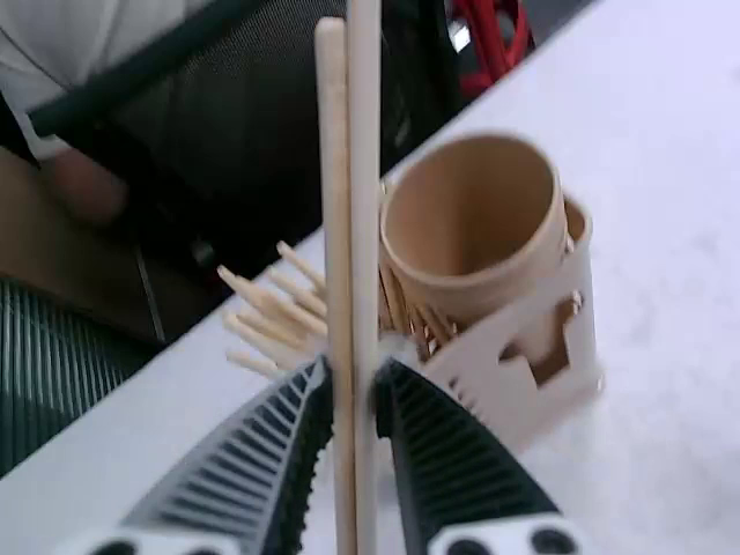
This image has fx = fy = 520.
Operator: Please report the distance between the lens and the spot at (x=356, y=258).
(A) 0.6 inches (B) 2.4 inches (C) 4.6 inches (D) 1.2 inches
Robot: (C) 4.6 inches
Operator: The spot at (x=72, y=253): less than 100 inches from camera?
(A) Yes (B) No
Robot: (A) Yes
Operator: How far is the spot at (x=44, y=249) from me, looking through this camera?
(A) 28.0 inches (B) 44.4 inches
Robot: (B) 44.4 inches
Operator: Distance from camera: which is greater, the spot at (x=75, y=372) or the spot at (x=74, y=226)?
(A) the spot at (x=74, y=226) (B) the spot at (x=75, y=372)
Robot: (A) the spot at (x=74, y=226)
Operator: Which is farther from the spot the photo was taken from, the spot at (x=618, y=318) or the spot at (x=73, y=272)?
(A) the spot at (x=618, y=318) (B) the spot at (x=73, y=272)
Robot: (B) the spot at (x=73, y=272)
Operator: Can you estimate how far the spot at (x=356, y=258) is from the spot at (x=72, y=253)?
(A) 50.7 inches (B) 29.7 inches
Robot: (A) 50.7 inches
